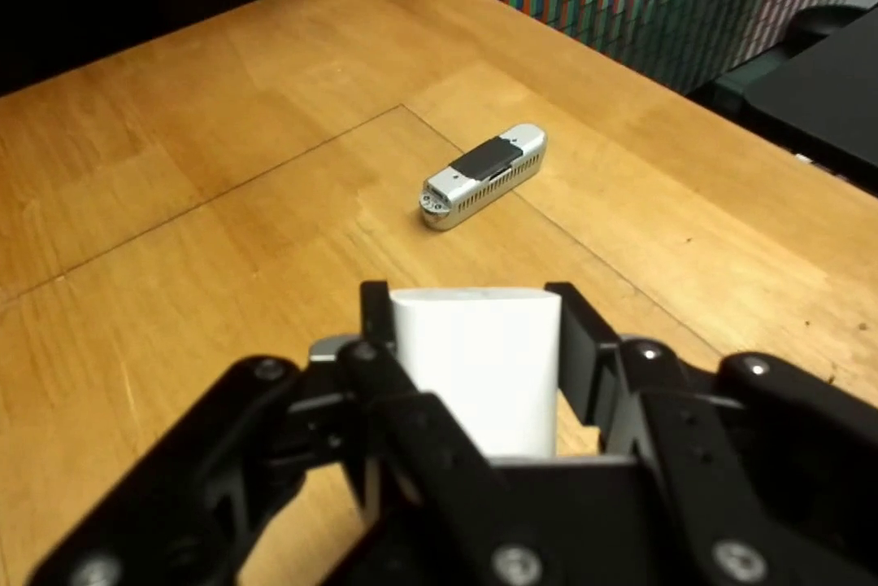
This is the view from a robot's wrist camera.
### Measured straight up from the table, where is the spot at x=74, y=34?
Its height is 1 inch.

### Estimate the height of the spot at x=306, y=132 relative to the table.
It's 0 inches up.

